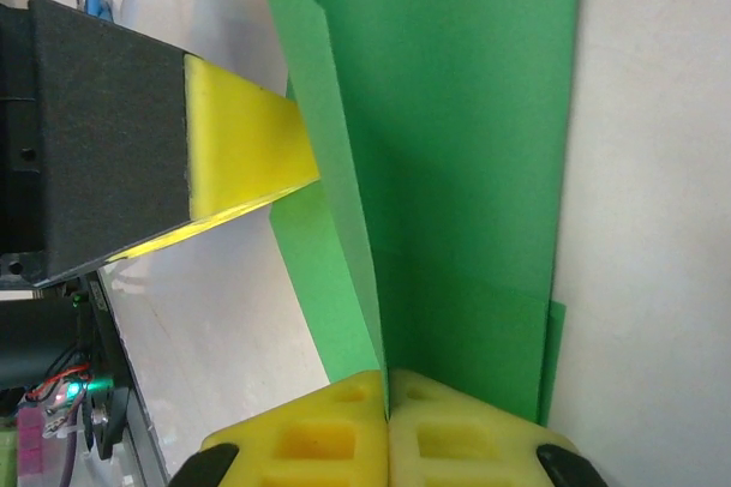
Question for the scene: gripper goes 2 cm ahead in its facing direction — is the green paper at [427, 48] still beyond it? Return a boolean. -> true
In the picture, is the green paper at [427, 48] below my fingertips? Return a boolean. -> false
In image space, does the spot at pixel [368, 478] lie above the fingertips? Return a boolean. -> false
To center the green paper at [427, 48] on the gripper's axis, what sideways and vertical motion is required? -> right by 0.8 cm, then up by 6.1 cm
